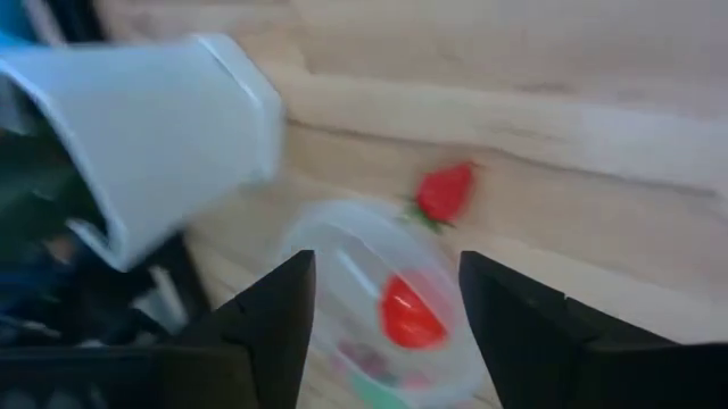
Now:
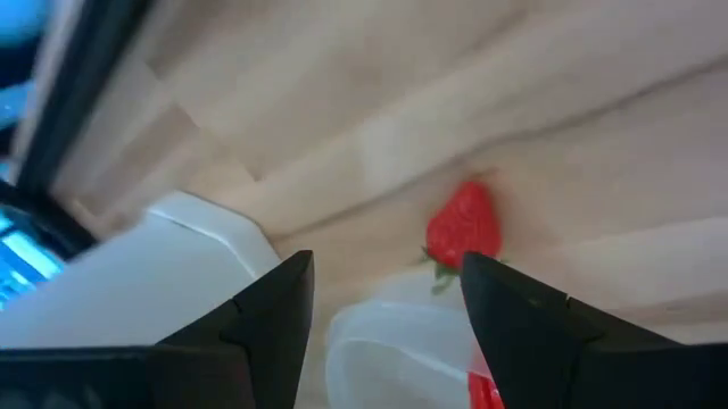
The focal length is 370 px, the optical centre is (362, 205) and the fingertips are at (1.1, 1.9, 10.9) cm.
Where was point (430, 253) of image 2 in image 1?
[418, 199]
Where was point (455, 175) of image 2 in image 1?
[457, 155]
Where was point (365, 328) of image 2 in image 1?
[341, 220]
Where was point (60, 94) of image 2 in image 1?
out of view
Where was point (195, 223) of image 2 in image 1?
[236, 73]
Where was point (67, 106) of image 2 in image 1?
out of view
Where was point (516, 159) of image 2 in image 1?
[502, 169]
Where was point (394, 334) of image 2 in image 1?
[361, 232]
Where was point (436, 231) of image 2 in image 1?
[427, 185]
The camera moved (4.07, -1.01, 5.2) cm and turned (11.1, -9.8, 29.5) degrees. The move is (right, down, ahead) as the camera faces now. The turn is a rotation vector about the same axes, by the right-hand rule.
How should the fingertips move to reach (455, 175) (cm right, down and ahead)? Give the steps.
In image 1: (457, 155)
Lens distortion: small
Without the rotation = (457, 155) rotated by (-11.1, 9.8, -29.5) degrees = (502, 165)
Disparity in x = 502 - 455 = 47 px
Pixels from centre = 502 - 362 = 140 px
Depth = (focal length · move right - pixels from centre · move ahead) / disparity = (370 · 4.07 - 140 · 5.2) / 47 = (1505.9 - 728) / 47 = 777.9 / 47 = 16.6 cm
Right of the camera = (x - centre x) · depth / focal length = (455 - 362) · 16.6 / 370 = 4.2 cm
Down from the camera = (y - centre y) · depth / focal length = (175 - 205) · 16.6 / 370 = -1.3 cm
From the fingertips = (right, down, depth) - fingertips = (4.2, -1.3, 16.6) - (1.1, 1.9, 10.9) = (3.1, -3.2, 5.7) cm
Is that point where the fingertips would close? no
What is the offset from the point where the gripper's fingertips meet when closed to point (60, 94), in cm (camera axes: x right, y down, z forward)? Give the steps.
In image 1: out of view, so can't triangulate
Depth ≈ 23.5 cm
Right of the camera ≈ -19.5 cm
Down from the camera ≈ -7.1 cm
From the fingertips = (right, down, depth) - fingertips = (-19.5, -7.1, 23.5) - (1.1, 1.9, 10.9) = (-20.6, -9.0, 12.6) cm
Is that point where the fingertips would close? no
